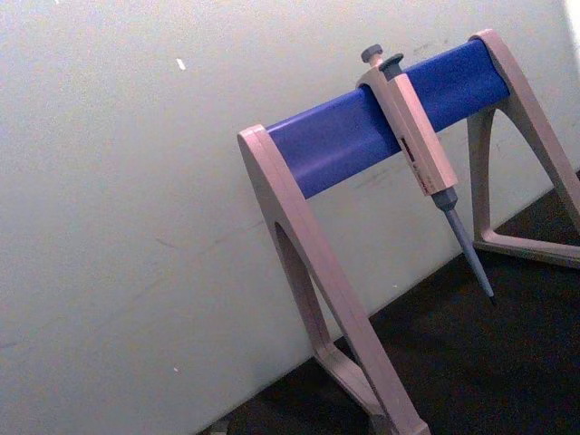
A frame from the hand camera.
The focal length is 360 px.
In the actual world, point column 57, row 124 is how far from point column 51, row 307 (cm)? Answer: 18.4 cm
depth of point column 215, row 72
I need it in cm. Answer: 41.5 cm
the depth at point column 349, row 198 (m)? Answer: 0.502 m
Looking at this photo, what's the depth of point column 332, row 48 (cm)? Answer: 47.9 cm
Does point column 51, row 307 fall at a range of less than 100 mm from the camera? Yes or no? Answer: no
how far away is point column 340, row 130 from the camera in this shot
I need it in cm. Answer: 31.8 cm
